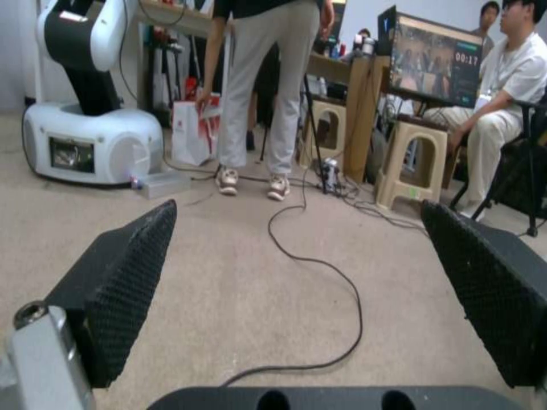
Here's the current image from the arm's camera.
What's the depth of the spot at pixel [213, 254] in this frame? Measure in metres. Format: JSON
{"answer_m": 0.928}
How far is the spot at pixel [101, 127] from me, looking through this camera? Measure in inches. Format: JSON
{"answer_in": 45.3}
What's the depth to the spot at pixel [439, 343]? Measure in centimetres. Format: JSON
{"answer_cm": 80.1}
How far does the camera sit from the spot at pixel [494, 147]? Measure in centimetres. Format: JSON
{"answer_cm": 169.4}
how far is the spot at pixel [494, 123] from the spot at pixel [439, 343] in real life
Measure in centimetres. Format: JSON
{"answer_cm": 139.2}
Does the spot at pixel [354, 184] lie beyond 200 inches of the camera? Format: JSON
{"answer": false}
